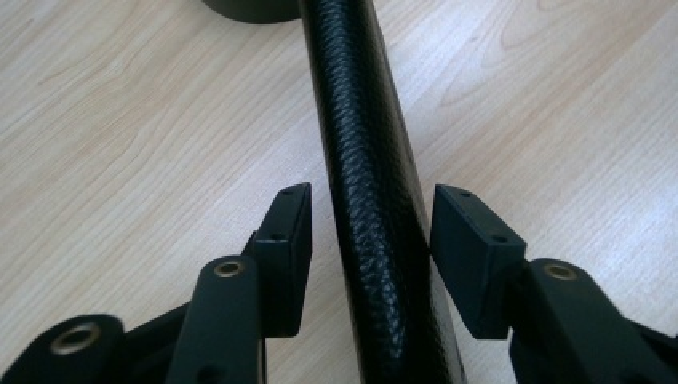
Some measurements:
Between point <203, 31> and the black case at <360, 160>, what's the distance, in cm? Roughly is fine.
19 cm
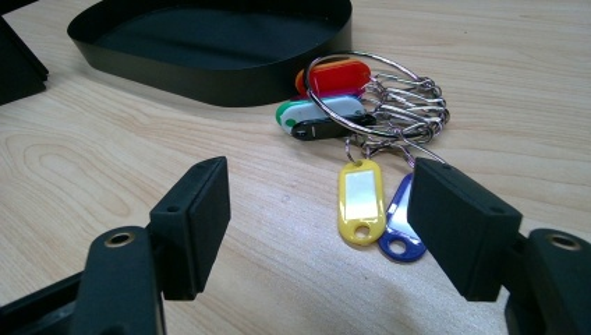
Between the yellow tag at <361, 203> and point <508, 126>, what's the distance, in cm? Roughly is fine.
10 cm
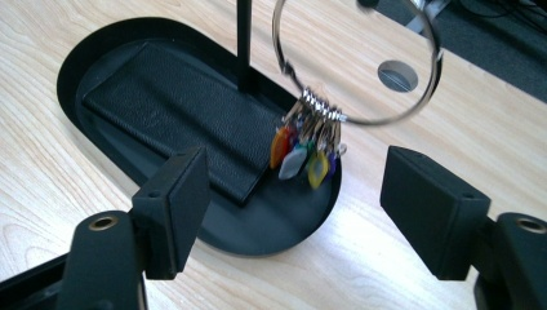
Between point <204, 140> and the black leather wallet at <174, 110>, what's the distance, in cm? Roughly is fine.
4 cm
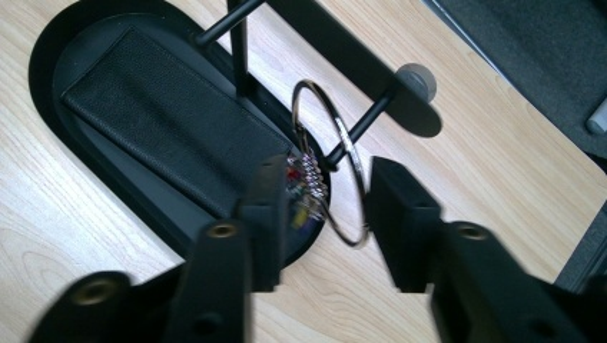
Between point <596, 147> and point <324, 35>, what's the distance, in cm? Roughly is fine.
150 cm
